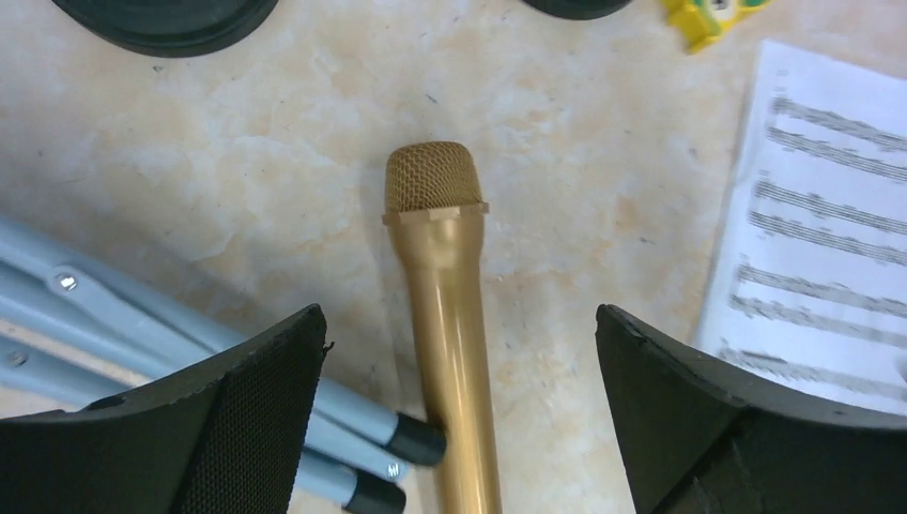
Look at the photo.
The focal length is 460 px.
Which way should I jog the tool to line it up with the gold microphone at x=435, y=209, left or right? Left
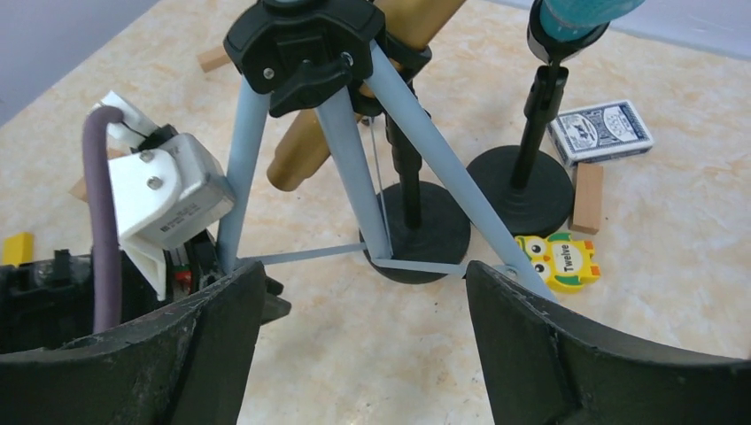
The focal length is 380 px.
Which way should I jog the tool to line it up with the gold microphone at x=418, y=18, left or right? Right
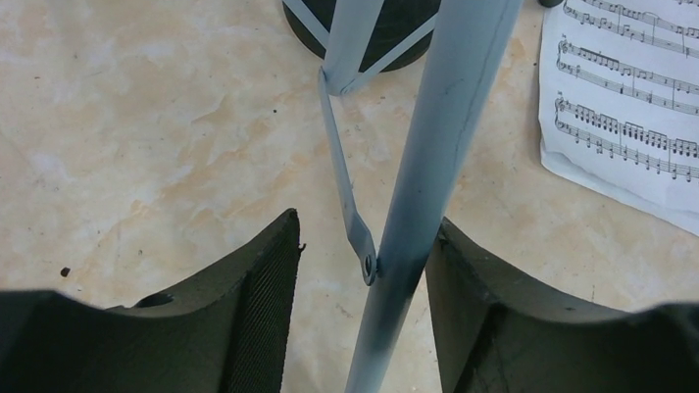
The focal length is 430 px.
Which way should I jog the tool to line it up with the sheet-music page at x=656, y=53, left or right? Right
